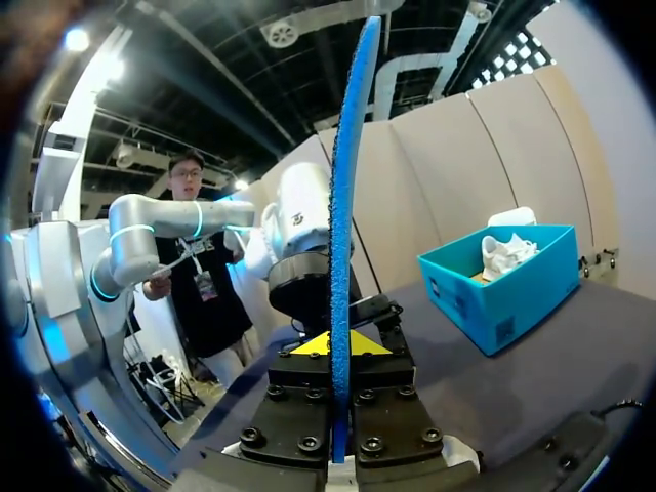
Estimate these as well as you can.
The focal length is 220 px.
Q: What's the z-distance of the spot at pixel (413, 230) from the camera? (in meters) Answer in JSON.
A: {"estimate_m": 1.70}
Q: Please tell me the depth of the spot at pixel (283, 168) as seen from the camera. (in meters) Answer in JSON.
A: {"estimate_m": 1.79}
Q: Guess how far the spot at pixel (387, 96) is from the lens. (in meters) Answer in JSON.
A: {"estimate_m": 4.37}
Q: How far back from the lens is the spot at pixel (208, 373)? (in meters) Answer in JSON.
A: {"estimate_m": 1.96}
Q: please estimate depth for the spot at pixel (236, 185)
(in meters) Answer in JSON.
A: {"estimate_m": 5.71}
